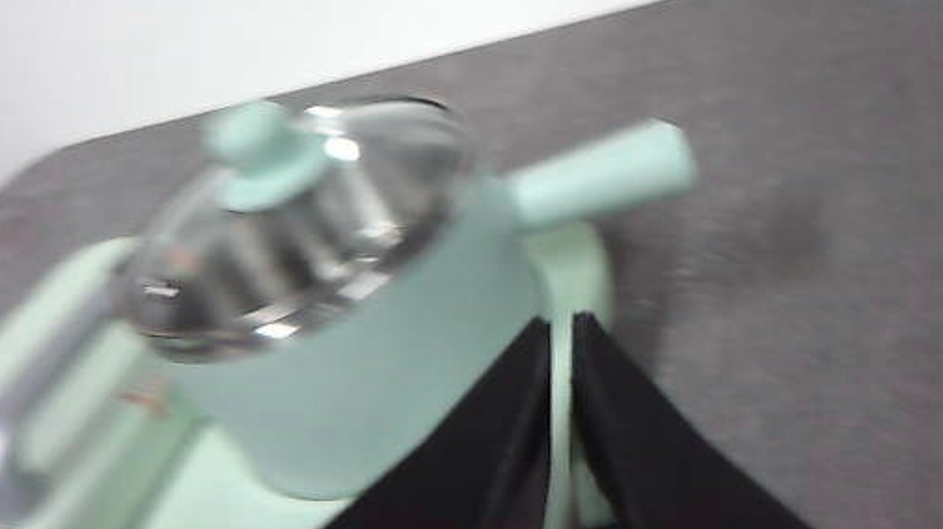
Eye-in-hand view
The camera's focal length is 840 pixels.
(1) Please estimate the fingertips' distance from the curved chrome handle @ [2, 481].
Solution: Something like 314mm.
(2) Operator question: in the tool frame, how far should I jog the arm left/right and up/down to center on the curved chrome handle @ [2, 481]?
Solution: Move the gripper 216mm left and 169mm down.
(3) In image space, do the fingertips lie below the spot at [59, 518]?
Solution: No.
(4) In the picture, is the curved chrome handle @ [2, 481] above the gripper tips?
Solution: No.
